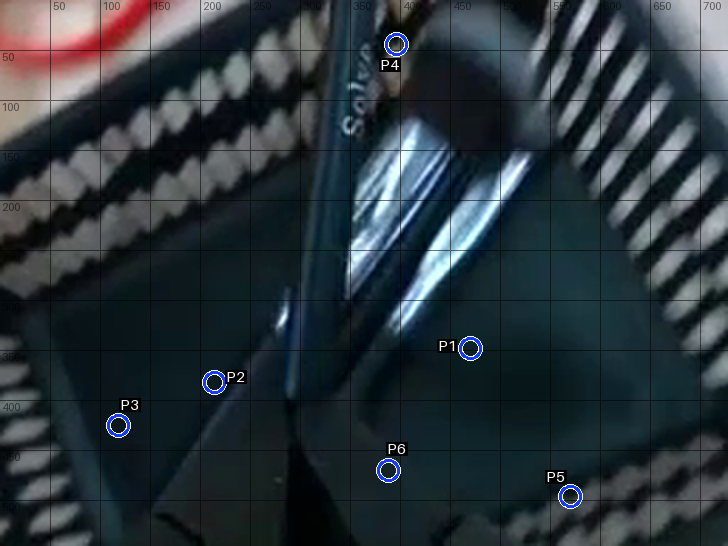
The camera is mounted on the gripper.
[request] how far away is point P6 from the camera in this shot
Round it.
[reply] 8 cm from the camera.
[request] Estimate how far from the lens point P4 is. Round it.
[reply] It's 19 cm away.
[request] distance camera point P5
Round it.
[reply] Point P5 sits about 18 cm away.
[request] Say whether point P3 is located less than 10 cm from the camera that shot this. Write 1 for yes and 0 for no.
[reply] 0
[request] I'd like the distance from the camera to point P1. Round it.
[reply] I'd say 20 cm.
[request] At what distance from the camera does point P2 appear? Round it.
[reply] Its depth is about 21 cm.
